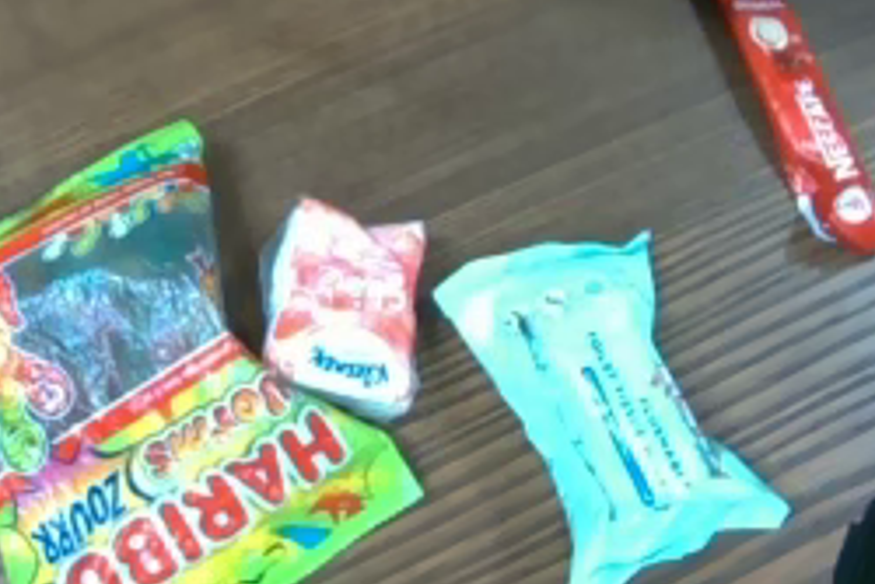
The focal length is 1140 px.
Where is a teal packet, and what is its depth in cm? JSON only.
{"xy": [551, 302], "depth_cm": 40.3}
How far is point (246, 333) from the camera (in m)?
0.438
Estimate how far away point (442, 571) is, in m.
0.398
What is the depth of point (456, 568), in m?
0.398
